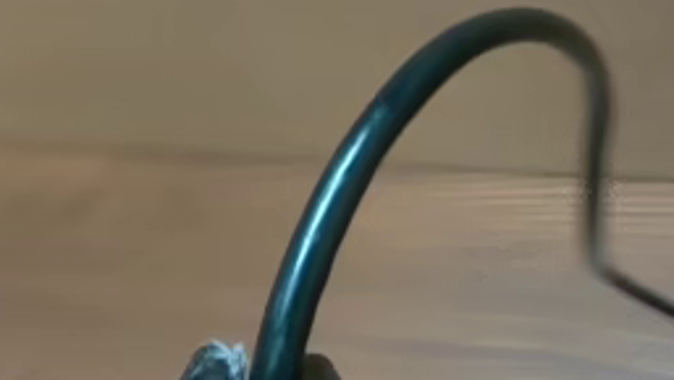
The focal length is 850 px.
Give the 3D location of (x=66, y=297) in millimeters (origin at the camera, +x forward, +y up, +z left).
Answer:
(805, -100, 255)

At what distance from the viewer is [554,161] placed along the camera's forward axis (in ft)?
2.359

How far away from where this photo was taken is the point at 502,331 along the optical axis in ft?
2.214

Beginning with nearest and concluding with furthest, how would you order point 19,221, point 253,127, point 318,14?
point 318,14 < point 253,127 < point 19,221

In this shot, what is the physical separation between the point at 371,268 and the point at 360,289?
0.067ft

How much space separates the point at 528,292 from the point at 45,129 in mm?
493

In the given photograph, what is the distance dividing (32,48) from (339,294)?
34.8 cm

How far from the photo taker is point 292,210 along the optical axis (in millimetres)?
792

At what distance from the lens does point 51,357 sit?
0.770 m

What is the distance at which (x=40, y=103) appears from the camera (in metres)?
0.810

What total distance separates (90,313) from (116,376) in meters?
0.075

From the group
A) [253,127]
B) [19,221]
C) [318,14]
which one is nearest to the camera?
[318,14]

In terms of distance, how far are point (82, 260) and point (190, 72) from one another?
0.231 m

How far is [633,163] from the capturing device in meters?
0.701

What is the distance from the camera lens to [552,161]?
720 millimetres

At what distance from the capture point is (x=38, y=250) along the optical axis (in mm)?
847

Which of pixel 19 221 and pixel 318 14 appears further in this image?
pixel 19 221

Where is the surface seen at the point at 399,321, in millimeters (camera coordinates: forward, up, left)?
(701, -102, -49)

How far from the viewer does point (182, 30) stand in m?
0.681

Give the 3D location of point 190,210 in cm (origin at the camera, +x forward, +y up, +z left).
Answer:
(82.4, -1.9, 14.3)

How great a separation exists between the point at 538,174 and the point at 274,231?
0.785 ft

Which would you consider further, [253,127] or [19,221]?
[19,221]
